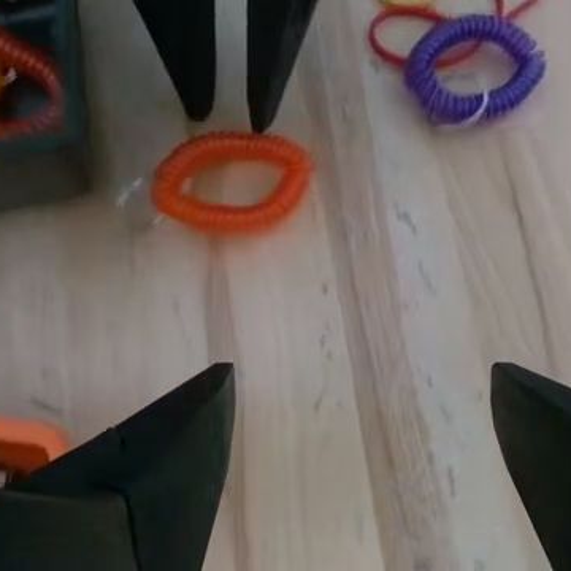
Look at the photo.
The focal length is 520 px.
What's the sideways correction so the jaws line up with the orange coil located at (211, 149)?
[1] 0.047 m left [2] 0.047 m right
[1]
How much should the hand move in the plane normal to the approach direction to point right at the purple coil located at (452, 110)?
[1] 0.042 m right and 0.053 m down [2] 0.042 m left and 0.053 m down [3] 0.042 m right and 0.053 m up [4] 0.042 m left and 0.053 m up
[3]
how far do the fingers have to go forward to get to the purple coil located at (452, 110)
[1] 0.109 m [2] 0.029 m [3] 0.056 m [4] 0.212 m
[1]
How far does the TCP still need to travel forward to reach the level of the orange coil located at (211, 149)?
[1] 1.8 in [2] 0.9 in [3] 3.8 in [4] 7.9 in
[3]
